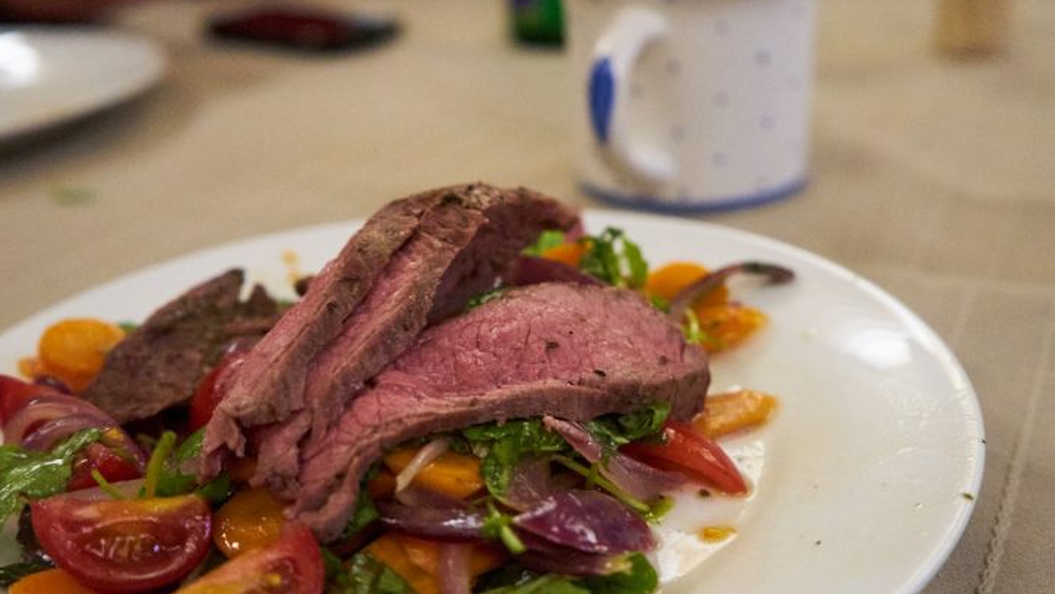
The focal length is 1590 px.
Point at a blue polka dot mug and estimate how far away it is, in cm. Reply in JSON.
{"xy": [691, 68], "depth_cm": 53.7}
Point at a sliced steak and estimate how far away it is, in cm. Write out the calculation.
Position in the image: (501, 382)
Endpoints: (268, 480), (671, 322)
Size in the image = √((671 − 268)² + (480 − 322)²) = 433 px
Real size ≈ 10.1 cm
Distance = focal length × real size ÷ size in the image = 1590 × 10.1 ÷ 433 = 37.1 cm
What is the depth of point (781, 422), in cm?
38.1
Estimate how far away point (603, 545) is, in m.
0.331
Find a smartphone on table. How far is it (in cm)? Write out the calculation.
Position in the image: (304, 28)
Endpoints: (208, 25), (397, 30)
Size in the image = √((397 − 208)² + (30 − 25)²) = 189 px
Real size ≈ 9.9 cm
Distance = focal length × real size ÷ size in the image = 1590 × 9.9 ÷ 189 = 83.3 cm
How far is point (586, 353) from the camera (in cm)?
37.4
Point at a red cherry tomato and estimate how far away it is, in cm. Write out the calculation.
Position in the image: (123, 539)
Endpoints: (33, 532), (209, 542)
Size in the image = √((209 − 33)² + (542 − 532)²) = 176 px
Real size ≈ 3.7 cm
Distance = focal length × real size ÷ size in the image = 1590 × 3.7 ÷ 176 = 33.4 cm
